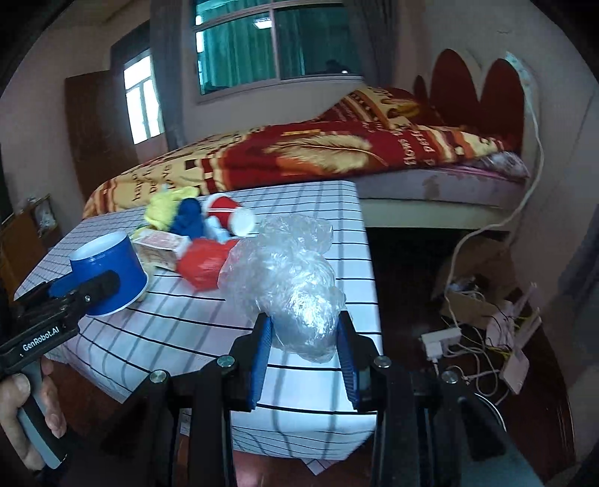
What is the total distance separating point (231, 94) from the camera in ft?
5.399

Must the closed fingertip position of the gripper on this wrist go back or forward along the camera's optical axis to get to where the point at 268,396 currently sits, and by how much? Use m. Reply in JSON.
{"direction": "forward", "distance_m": 0.030}

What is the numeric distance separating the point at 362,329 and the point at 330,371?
53mm

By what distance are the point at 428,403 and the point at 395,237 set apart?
1146 mm

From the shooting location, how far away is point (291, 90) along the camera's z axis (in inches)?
62.95

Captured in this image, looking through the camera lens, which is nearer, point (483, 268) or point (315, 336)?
point (315, 336)

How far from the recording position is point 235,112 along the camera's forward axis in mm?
1727

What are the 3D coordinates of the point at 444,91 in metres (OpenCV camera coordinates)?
(0.862, -1.012, 0.906)

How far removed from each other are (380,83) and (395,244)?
1.454 m

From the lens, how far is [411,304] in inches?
29.65

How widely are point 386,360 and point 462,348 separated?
72.7 cm

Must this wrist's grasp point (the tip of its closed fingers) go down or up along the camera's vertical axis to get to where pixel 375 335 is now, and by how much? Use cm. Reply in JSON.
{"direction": "down", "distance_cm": 3.4}

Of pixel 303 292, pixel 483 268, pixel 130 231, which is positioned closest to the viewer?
pixel 303 292

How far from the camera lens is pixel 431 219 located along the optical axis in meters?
0.654

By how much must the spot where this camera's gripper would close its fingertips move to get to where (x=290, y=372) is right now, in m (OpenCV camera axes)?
(-0.011, 0.059, 0.047)

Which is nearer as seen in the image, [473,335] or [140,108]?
[473,335]

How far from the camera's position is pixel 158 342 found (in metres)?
0.210

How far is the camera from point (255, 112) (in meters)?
1.718

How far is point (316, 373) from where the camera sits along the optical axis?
17.2 cm

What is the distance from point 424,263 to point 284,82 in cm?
182.3

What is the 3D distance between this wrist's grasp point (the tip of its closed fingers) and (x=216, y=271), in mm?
164

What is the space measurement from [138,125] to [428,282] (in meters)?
3.377

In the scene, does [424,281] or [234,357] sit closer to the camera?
[234,357]

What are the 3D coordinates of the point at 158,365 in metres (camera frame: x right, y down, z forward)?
(-0.148, 0.110, 0.185)

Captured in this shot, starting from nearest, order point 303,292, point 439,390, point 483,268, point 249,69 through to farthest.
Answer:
point 439,390 < point 303,292 < point 483,268 < point 249,69

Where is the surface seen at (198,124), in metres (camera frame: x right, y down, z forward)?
(-1.001, -1.300, 1.791)

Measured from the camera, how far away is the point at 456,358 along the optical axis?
1.775ft
